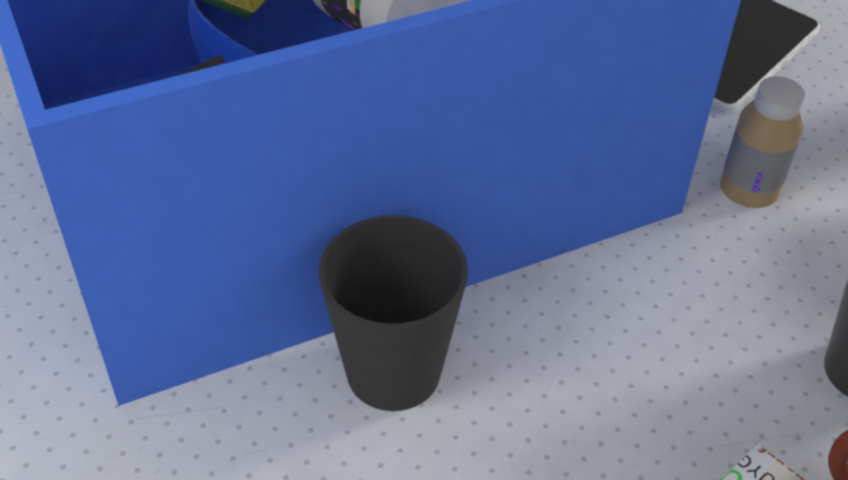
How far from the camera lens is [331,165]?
0.59 meters

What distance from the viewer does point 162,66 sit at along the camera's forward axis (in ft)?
2.81

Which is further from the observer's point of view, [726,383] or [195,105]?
[726,383]

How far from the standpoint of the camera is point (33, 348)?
68.3 cm

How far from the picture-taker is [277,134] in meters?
0.56

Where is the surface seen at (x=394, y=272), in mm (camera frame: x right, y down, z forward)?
(-18, 19, 657)

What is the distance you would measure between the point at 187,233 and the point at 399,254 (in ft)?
0.43

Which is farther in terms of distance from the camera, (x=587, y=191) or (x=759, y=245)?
(x=759, y=245)

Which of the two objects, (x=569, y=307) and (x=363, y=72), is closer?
(x=363, y=72)

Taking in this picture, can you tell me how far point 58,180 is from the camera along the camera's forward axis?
520 mm

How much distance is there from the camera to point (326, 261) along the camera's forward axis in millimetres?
611

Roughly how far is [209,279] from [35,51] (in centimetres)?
29.6

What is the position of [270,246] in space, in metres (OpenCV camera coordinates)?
(-0.086, 0.004, 0.615)

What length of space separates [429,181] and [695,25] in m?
0.18

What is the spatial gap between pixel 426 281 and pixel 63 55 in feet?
1.15

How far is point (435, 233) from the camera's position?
24.69 inches

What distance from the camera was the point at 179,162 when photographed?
545 millimetres

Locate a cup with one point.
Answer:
(393,290)
